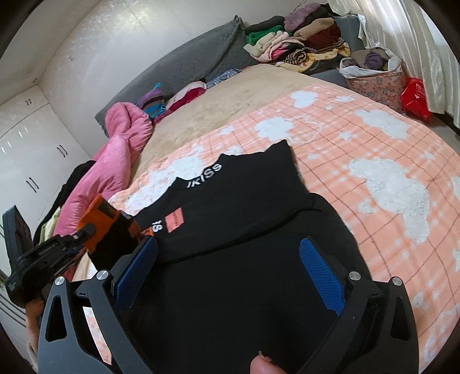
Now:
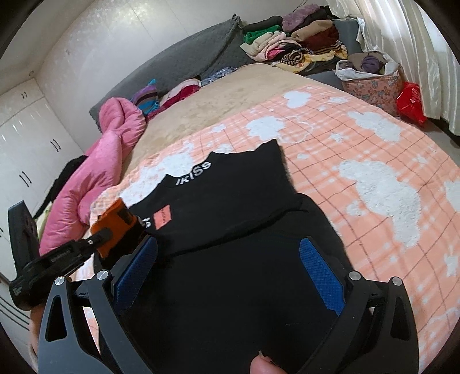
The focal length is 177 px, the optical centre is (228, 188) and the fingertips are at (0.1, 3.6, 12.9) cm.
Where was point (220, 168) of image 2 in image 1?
[230, 170]
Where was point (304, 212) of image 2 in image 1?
[317, 212]
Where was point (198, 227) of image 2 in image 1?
[211, 229]
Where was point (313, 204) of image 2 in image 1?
[325, 203]
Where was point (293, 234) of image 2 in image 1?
[301, 235]
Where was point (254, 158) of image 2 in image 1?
[265, 159]
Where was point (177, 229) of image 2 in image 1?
[189, 232]
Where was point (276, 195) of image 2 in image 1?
[288, 195]
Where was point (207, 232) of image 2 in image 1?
[219, 233]
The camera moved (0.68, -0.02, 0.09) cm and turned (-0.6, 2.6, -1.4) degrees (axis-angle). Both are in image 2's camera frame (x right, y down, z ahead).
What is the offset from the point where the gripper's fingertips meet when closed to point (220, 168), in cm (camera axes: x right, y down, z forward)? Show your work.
Match in image 1: (230, 170)
Lens distortion: small
Without the rotation = (230, 170) rotated by (0.6, -2.6, 1.4) degrees = (222, 168)
Disparity in x = 222 - 220 = 2 px, too small to triangulate
Depth ≈ 36.2 cm
Right of the camera ≈ -1.8 cm
Down from the camera ≈ -4.2 cm
Offset = (right, down, depth) - fingertips = (-1.8, -4.2, 36.2) - (0.1, 3.6, 12.9) = (-1.9, -7.8, 23.3) cm
Is that point where the fingertips would close? no
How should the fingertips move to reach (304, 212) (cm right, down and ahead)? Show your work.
Match in image 1: (317, 212)
Lens distortion: too large to triangulate
Depth ≈ 20.9 cm
Right of the camera ≈ 9.6 cm
Down from the camera ≈ 3.0 cm
Offset = (right, down, depth) - fingertips = (9.6, 3.0, 20.9) - (0.1, 3.6, 12.9) = (9.5, -0.6, 8.0) cm
Is that point where the fingertips would close? no
